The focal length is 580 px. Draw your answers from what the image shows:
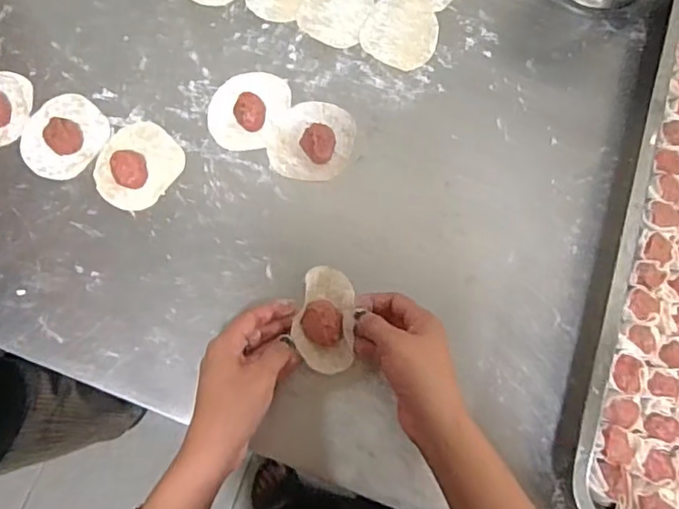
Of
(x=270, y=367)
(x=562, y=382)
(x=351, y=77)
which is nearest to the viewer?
(x=270, y=367)

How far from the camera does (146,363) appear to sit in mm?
510

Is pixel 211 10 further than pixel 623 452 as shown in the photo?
Yes

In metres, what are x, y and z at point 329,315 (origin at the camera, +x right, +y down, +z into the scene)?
(-0.009, 0.049, 0.501)

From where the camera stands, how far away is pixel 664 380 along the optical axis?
490 mm

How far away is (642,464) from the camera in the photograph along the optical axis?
0.477m

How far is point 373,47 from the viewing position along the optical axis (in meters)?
0.584

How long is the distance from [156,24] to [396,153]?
0.292 metres

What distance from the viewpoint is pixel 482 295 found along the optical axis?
533 millimetres

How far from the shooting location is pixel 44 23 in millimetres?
577

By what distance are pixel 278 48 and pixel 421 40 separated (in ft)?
0.497

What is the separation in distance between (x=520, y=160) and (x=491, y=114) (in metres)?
0.055

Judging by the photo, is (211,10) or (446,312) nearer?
(446,312)

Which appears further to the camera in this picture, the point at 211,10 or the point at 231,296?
the point at 211,10

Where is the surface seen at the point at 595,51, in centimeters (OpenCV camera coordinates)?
(27.2, -21.8, 59.6)

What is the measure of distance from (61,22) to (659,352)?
2.145 ft

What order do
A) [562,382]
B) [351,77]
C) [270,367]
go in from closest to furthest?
[270,367] < [562,382] < [351,77]

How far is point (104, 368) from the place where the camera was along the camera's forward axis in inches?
19.95

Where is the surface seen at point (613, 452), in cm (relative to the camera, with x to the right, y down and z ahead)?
(21.4, 15.2, 47.7)

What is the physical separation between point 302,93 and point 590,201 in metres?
0.302

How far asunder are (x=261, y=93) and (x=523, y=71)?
0.895 feet

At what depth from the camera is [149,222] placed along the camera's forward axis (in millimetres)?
534

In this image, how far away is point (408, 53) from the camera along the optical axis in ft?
1.914
